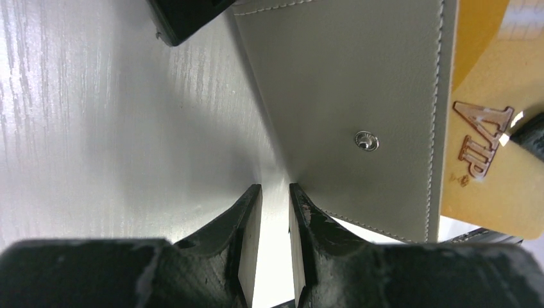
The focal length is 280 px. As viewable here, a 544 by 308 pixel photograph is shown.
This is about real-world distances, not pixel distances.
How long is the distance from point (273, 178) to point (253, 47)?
0.231ft

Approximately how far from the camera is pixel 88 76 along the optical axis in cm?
9.4

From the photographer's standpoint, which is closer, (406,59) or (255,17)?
(406,59)

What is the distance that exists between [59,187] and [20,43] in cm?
5.0

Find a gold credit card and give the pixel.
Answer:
[494, 161]

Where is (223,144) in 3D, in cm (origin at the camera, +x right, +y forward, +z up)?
(-2.5, 13.1, 0.5)

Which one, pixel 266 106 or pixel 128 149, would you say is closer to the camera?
pixel 128 149

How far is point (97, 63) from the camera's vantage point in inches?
3.71

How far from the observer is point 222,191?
0.141 metres

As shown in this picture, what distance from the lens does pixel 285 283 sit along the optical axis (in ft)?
0.657

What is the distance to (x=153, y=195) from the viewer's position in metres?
0.123

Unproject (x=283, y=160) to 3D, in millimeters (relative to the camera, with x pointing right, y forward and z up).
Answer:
(4, 151, -3)

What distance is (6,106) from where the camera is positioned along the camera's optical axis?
8.7 centimetres

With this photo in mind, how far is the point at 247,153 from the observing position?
0.460 feet

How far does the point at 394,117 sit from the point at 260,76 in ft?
0.199

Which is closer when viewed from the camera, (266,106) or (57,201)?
(57,201)

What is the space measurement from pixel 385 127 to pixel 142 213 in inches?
4.26

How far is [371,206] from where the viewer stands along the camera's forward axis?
122 millimetres
